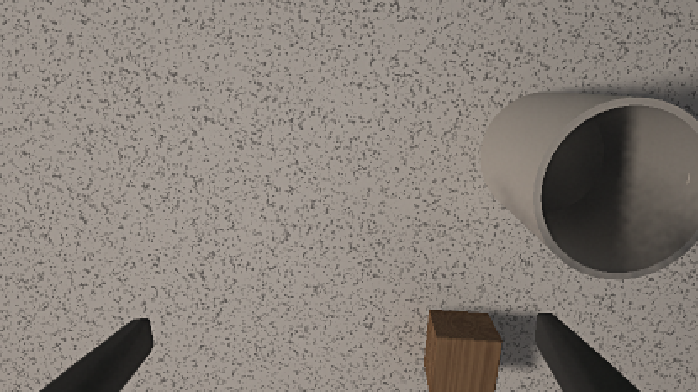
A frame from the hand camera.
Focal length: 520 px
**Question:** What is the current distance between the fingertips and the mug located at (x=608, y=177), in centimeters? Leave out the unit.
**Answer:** 20.5

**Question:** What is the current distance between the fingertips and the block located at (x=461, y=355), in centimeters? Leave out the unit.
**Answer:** 16.6

